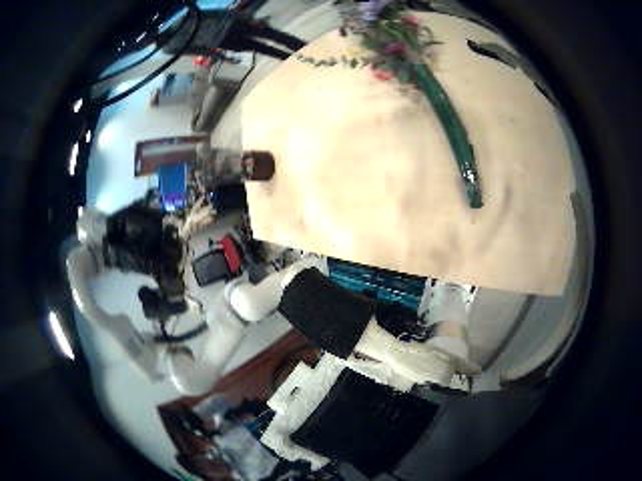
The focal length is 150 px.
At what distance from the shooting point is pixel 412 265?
0.310 meters

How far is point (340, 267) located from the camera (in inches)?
20.29

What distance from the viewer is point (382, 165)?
29.7cm

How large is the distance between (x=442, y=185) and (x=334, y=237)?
0.302 m

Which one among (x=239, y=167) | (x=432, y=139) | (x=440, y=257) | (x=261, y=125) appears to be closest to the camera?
(x=432, y=139)

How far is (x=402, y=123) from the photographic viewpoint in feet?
0.783

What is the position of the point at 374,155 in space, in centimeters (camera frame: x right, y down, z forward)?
(13.1, -18.3, 30.2)

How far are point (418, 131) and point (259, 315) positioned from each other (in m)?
0.560

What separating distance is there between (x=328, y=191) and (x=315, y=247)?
0.187 metres

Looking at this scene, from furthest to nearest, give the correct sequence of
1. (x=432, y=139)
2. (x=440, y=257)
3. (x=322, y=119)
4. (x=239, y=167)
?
(x=239, y=167) > (x=322, y=119) > (x=440, y=257) > (x=432, y=139)

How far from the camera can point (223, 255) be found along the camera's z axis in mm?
2037

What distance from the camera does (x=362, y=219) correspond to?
366 mm

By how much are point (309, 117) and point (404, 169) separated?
1.017 ft

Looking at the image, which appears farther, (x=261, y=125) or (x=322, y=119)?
(x=261, y=125)

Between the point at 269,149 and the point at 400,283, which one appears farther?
the point at 269,149

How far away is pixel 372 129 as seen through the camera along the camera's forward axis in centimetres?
28.3

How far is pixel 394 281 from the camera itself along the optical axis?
39.5cm

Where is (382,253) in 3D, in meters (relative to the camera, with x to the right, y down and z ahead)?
(0.163, 0.041, 0.354)

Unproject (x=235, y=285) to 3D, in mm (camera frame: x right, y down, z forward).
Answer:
(-246, 150, 418)

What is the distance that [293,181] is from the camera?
0.482 metres

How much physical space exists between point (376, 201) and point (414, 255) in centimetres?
15.2

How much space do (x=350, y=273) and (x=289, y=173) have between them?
0.396m
